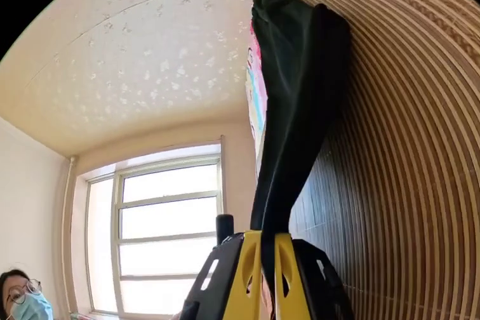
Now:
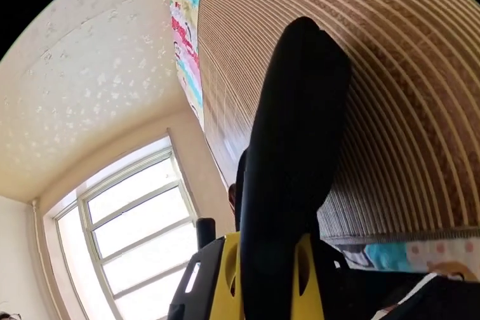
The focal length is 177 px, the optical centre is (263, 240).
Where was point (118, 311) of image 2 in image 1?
[120, 292]
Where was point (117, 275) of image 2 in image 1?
[131, 260]
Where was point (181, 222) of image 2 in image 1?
[208, 233]
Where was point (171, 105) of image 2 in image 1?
[231, 113]
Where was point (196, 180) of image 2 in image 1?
[234, 198]
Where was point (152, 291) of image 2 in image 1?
[160, 285]
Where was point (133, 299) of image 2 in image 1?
[139, 285]
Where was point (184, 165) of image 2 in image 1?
[227, 178]
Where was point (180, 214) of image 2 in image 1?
[209, 224]
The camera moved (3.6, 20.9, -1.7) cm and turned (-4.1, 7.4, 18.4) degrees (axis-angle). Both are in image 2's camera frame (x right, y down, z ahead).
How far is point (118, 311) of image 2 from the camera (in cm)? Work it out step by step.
Match in image 1: (120, 292)
Lens distortion: too large to triangulate
Depth by eye ~ 155.8 cm
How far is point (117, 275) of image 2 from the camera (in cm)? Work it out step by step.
Match in image 1: (131, 260)
Lens distortion: too large to triangulate
Depth by eye ~ 160.1 cm
